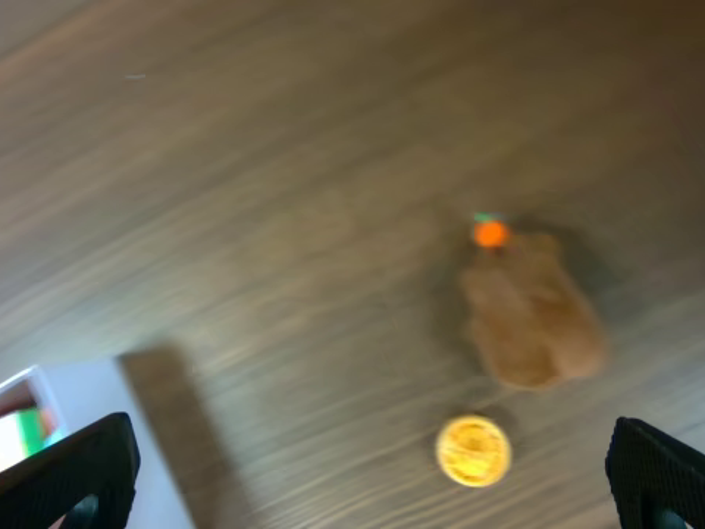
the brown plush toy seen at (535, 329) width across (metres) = 0.079
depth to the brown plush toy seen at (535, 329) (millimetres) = 300
